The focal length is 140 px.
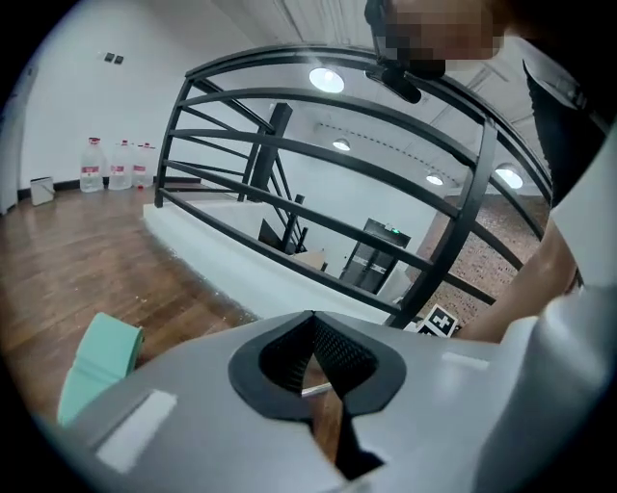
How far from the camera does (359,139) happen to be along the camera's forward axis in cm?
442.6

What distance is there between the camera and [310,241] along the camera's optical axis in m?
5.513

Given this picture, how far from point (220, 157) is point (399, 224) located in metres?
5.756

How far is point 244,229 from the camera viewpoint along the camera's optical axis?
4.983ft

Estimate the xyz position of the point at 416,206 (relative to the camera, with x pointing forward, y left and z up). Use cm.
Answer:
(453.3, -393.5, 126.3)

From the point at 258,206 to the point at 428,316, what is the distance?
171.8cm

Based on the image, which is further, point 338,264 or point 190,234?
point 338,264

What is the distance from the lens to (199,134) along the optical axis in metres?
0.443

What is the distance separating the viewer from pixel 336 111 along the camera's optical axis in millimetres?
3341

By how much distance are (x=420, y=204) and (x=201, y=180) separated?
637.1 centimetres

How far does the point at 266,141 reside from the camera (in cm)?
38.4

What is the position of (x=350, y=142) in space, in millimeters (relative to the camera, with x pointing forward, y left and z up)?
(4558, -1477, 3554)

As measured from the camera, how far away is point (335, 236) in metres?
5.233

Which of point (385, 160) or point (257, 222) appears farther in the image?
point (385, 160)

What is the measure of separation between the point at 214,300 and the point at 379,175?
2.146ft

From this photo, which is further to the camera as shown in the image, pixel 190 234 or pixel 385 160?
pixel 385 160

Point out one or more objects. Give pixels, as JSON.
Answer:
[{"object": "black curved railing", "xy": [386, 184]}, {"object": "pan", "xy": [101, 361]}]

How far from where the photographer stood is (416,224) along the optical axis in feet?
15.469
